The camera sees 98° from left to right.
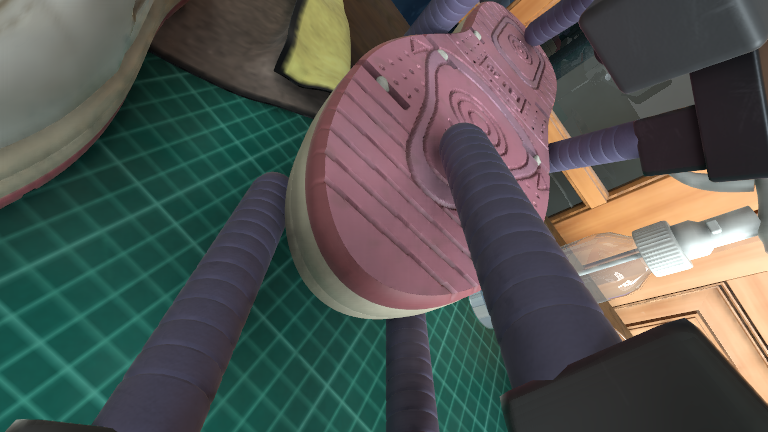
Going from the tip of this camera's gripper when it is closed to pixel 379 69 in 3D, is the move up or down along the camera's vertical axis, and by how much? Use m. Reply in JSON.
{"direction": "up", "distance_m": 0.048}

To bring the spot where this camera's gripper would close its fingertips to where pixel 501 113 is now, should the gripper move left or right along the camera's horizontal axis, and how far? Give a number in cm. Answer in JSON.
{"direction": "right", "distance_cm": 6.0}

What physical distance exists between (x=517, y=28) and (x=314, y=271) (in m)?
0.242

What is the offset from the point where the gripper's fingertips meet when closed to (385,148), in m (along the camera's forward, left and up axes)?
(-0.032, -0.002, 0.018)

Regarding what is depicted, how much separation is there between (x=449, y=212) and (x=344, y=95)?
0.170 ft

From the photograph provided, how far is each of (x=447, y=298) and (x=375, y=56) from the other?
8.9 centimetres

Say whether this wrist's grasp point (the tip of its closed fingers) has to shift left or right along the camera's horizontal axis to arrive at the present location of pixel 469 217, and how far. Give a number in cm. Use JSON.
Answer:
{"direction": "right", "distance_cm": 2.1}

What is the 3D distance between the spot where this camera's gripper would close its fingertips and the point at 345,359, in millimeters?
73

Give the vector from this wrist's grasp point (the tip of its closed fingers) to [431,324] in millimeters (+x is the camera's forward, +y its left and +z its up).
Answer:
(63, -30, -70)

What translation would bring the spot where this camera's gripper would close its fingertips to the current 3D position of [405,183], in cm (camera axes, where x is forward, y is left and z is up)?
(-3.2, -0.9, 0.6)

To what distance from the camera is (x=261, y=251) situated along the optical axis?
0.095m

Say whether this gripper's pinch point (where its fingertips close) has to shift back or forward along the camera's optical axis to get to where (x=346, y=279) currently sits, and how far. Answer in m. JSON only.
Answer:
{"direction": "back", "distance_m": 0.047}

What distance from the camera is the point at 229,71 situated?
0.180 m

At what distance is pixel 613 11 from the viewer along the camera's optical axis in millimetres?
99

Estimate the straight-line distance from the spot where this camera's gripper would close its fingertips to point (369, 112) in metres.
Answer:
0.042

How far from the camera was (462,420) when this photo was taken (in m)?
0.187

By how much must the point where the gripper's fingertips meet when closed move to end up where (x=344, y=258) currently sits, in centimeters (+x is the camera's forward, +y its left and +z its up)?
(-5.0, 0.9, -1.6)

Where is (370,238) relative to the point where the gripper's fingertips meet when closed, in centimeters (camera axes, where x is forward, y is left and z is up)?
(-4.5, 0.2, -1.1)

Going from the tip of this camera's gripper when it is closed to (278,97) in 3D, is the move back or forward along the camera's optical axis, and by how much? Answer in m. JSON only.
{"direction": "forward", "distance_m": 0.056}

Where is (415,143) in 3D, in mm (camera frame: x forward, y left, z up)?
(117, -11, 25)
